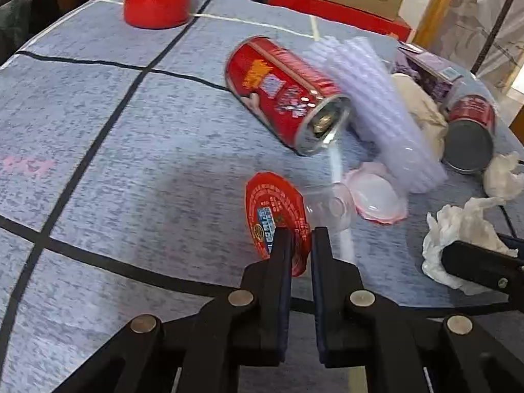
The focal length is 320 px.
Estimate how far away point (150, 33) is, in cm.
28.9
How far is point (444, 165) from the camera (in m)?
0.26
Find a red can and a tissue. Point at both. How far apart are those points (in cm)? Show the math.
Red can: pixel (296, 101), depth ≈ 18.7 cm
Tissue: pixel (502, 182), depth ≈ 22.4 cm
Difference in the image plane ≈ 17.8 cm
Depth difference = 22.4 − 18.7 = 3.7 cm
Total distance = √(difference in the image plane² + depth difference²) = √(17.8² + 3.7²) = 18.2 cm
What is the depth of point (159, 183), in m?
0.16
